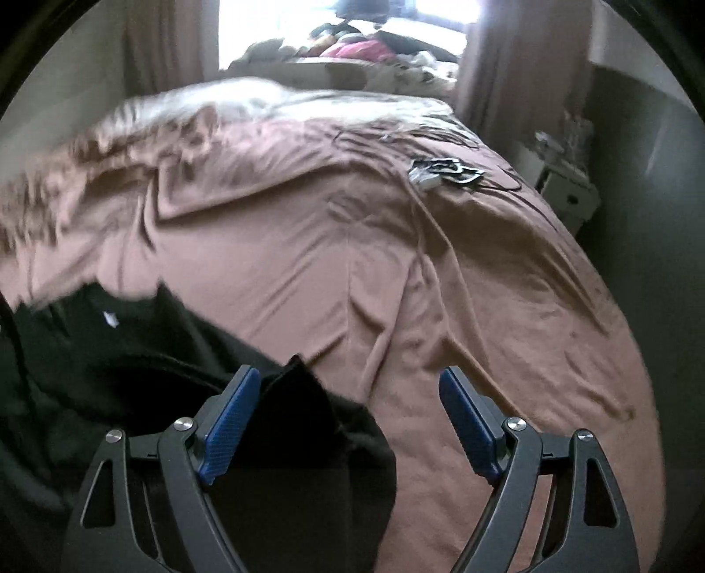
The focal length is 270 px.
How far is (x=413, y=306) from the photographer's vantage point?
25.5 centimetres

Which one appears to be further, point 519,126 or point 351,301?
point 519,126

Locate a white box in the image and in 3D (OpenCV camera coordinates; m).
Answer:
(569, 194), at (1.063, -0.510, 1.017)

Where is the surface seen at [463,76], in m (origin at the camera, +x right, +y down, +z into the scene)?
(0.550, -1.100, 1.002)

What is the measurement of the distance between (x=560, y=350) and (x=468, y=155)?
1.347 feet

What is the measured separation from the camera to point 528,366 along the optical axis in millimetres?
217

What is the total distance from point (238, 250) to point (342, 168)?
198 mm

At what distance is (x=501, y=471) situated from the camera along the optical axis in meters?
0.06

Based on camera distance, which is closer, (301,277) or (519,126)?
(301,277)

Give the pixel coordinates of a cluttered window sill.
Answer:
(353, 49)

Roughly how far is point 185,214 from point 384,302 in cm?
29.7

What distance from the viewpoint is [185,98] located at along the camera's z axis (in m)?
0.62

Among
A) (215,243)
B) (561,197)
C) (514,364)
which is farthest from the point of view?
(561,197)

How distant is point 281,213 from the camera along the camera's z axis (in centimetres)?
33.8

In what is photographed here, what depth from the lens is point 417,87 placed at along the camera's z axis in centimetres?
114.2

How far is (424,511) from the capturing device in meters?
0.14

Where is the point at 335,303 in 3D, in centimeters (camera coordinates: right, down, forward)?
(-1.5, 0.5, 25.6)

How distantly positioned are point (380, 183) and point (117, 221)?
41.9 centimetres

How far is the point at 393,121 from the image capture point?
2.051ft
